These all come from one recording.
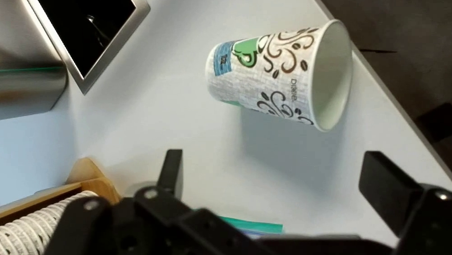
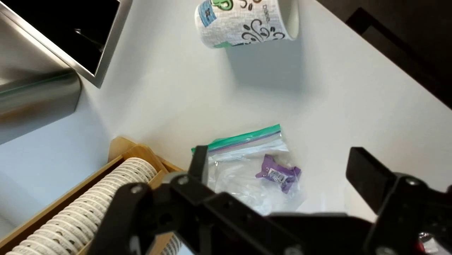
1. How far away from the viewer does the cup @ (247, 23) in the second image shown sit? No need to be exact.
I'd say 29 centimeters.
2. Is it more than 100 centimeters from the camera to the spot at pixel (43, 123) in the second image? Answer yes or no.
no
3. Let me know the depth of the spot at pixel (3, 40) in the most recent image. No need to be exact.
Maybe 46 centimeters.
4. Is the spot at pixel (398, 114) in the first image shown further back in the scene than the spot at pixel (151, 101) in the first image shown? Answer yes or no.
no
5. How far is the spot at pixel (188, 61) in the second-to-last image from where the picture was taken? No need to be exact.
Close to 40 centimeters.
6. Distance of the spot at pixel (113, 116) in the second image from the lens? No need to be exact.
52 centimeters or so.
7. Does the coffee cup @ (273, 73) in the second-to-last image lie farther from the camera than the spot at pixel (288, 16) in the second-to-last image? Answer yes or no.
no
